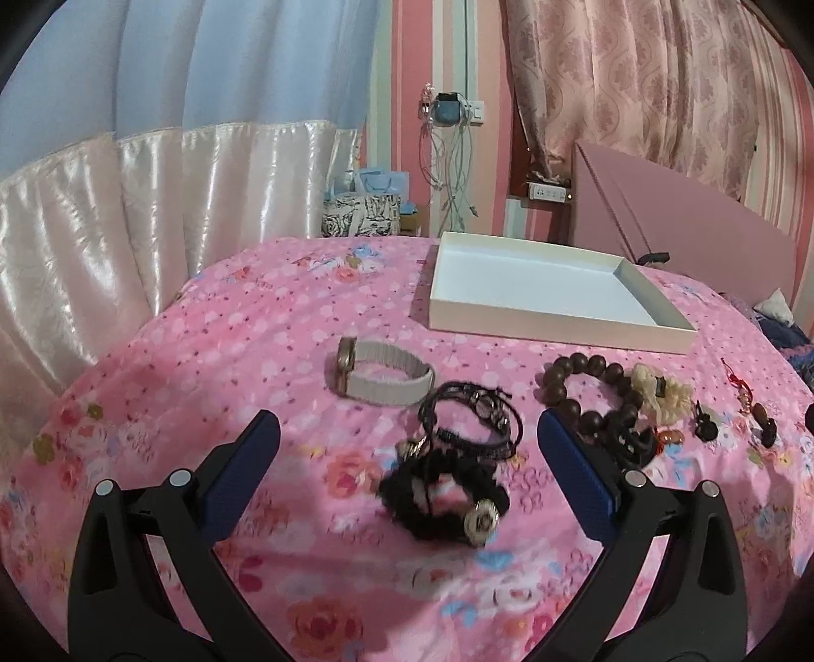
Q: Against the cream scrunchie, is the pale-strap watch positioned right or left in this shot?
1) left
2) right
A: 1
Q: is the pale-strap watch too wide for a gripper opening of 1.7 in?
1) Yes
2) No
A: 1
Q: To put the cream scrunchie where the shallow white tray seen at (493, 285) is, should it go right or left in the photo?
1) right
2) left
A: 2
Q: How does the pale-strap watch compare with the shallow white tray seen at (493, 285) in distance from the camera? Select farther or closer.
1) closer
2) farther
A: 1
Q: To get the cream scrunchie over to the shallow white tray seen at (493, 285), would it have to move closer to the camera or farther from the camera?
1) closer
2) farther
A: 2
